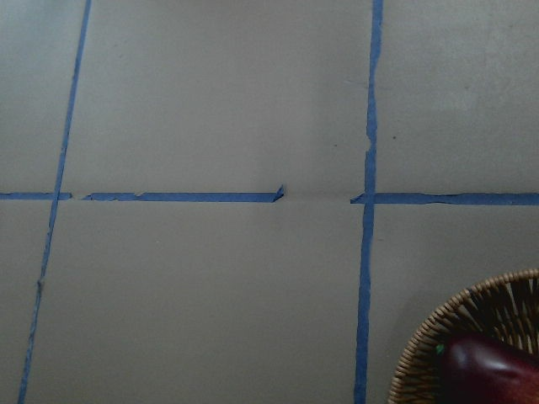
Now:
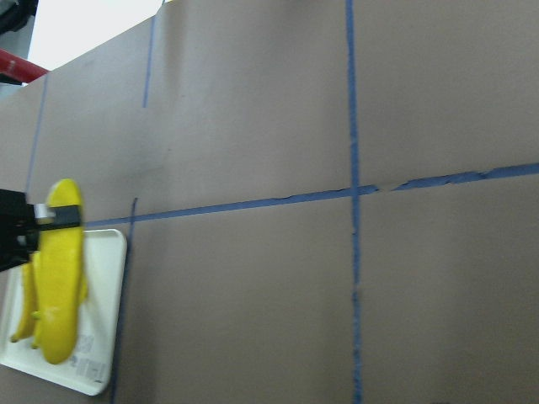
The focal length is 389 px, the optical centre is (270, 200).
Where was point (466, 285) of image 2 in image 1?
[110, 286]
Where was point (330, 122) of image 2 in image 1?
[51, 129]
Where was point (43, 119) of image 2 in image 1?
out of view
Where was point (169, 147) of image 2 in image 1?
out of view
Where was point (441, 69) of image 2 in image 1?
[132, 99]
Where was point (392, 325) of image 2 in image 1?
[58, 314]
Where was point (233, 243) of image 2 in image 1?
out of view
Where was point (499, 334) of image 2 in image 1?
[121, 326]
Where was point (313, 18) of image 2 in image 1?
[58, 26]
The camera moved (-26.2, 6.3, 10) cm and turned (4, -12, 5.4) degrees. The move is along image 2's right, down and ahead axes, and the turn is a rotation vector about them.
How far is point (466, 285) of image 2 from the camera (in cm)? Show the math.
Same point in image 1: (110, 286)
Lens distortion: small
Corrected for the turn = (110, 286) rotated by (-4, 12, -5.4) degrees = (206, 320)
Shift in x = 206 − 466 = -260 px
Pixels from centre = 206 − 270 = -64 px
Depth = (focal length × move right − pixels from centre × move ahead) / shift = (389 × (-26.2) − (-64) × 10) / (-260) = (-10191.8 − (-640)) / (-260) = -9551.8 / (-260) = 36.7 cm
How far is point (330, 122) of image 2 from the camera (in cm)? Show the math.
Same point in image 1: (51, 129)
Lens distortion: small
Corrected for the turn = (51, 129) rotated by (-4, 12, -5.4) degrees = (146, 177)
Shift in x = 146 − 330 = -184 px
Pixels from centre = 146 − 270 = -124 px
Depth = (focal length × move right − pixels from centre × move ahead) / shift = (389 × (-26.2) − (-124) × 10) / (-184) = (-10191.8 − (-1240)) / (-184) = -8951.8 / (-184) = 48.7 cm
